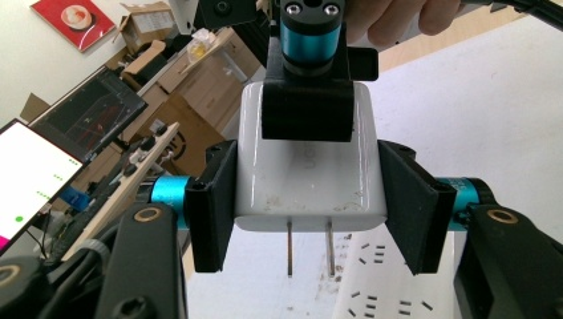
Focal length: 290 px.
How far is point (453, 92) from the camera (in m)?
0.347
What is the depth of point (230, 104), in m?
2.962
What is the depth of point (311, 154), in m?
0.098
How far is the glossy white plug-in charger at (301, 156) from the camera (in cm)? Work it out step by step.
Physical size ≈ 4.8 cm
Opposite edges: (238, 156), (377, 156)
Size in the image = 377 − 238 = 139 px
Distance = focal length × physical size ÷ size in the image = 290 × 4.8 ÷ 139 = 10.0 cm
